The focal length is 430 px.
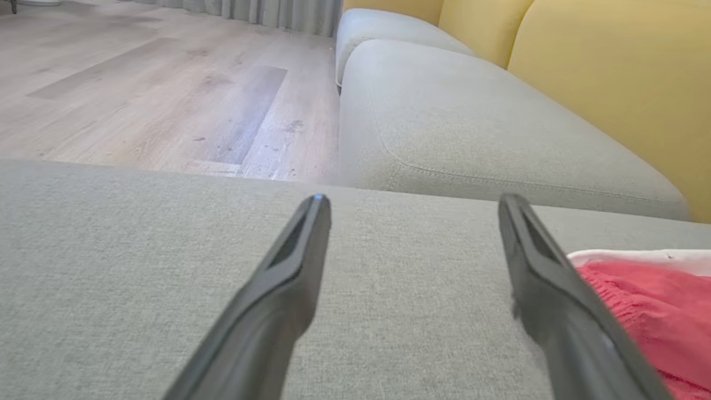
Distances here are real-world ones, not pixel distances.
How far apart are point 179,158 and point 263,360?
1.254 m

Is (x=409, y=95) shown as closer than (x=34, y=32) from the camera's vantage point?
Yes

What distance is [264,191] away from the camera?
401mm

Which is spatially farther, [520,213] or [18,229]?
[18,229]

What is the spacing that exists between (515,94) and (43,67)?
5.690 ft

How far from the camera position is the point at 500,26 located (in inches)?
64.14

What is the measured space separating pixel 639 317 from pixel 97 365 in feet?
0.866

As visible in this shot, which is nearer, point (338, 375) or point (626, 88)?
point (338, 375)

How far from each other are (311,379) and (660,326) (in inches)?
7.04

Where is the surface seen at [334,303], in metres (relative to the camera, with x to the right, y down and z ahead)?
(-0.012, 0.062, 0.265)

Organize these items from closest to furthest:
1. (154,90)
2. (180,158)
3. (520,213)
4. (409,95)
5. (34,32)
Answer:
1. (520,213)
2. (409,95)
3. (180,158)
4. (154,90)
5. (34,32)

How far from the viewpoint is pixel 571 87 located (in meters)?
1.125

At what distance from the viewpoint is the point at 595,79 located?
1.021 m

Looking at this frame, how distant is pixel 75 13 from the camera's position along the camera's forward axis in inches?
103.40

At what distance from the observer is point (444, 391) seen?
218 mm

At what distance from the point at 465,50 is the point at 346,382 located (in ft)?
5.619

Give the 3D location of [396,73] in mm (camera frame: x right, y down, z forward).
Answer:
(98, -299, 997)

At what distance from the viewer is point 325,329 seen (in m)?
0.246

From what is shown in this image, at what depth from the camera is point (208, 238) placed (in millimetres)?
312

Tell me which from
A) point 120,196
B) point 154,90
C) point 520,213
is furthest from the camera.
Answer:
point 154,90

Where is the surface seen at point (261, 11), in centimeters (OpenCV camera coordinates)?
(-72.4, -146.2, 335.8)

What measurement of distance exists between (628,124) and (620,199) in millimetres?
357

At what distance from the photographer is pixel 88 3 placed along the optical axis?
2.938 meters
